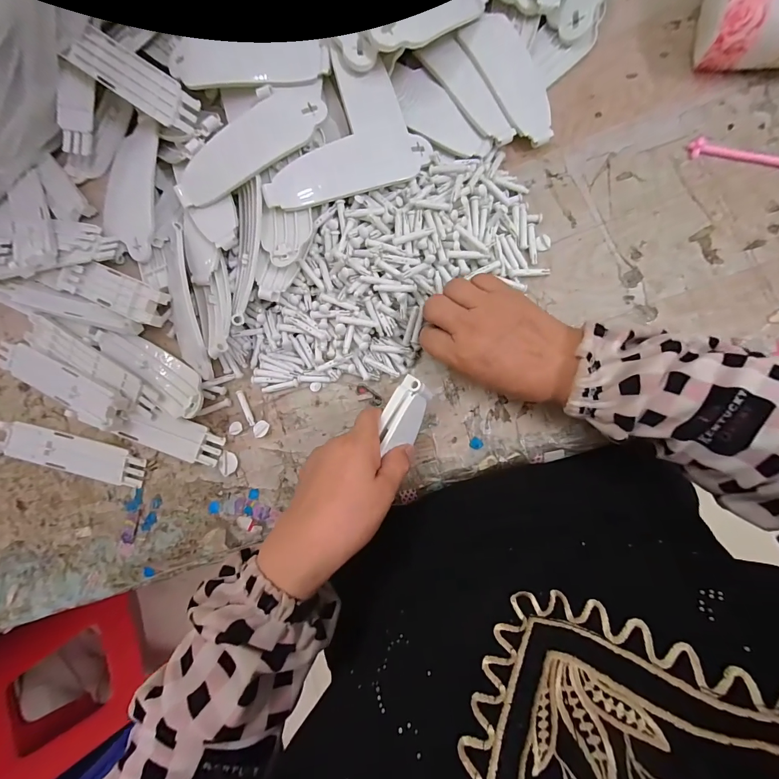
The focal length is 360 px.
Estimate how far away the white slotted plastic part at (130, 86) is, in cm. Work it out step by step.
Edge pixels: (74, 40), (196, 121)
Real size ≈ 14.2 cm
Size in the image = √((196 − 74)² + (121 − 40)²) = 146 px
Distance = focal length × real size / size in the image = 360 × 14.2 / 146 = 35.0 cm
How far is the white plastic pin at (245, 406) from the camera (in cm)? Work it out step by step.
Edge pixels: (238, 390), (253, 426)
Real size ≈ 4.0 cm
Size in the image = √((253 − 238)² + (426 − 390)²) = 39 px
Distance = focal length × real size / size in the image = 360 × 4.0 / 39 = 36.9 cm
